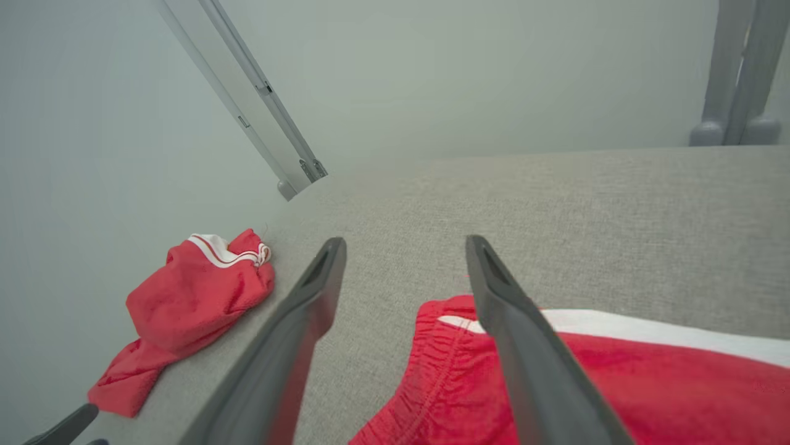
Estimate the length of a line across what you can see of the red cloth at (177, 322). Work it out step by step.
True size ≈ 8.4 cm
Edges: (142, 283), (200, 348)
Size in the image = √((200 - 142)² + (348 - 283)²) = 87 px
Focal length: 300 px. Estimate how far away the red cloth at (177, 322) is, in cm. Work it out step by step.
Depth = focal length × true size / size in the image = 300 × 8.4 / 87 = 29.0 cm
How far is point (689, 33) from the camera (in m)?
0.39
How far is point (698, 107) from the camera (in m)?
0.44
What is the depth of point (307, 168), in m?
1.07
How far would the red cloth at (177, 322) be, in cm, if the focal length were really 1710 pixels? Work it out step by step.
Depth = focal length × true size / size in the image = 1710 × 8.4 / 87 = 165.1 cm
